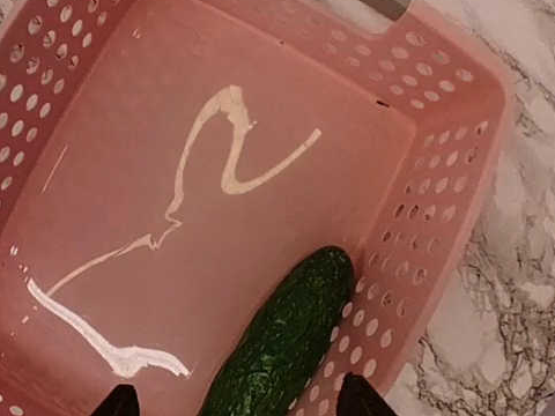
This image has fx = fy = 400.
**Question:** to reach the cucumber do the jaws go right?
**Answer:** yes

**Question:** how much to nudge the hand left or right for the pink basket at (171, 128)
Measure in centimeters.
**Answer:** I'd say 3.3cm left.

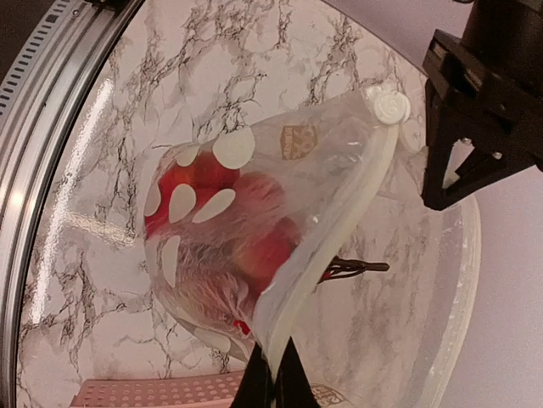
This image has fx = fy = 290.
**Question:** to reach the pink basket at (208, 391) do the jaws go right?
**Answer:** no

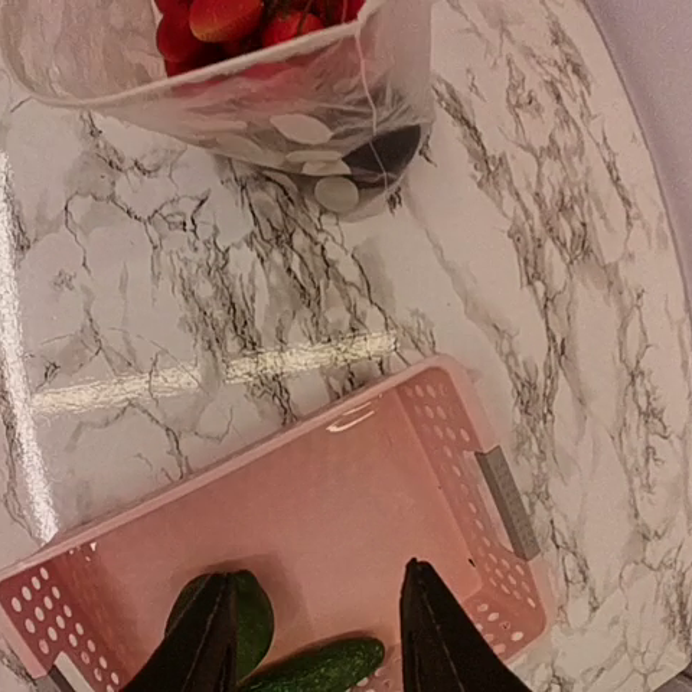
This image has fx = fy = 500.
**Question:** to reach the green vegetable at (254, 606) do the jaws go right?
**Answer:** no

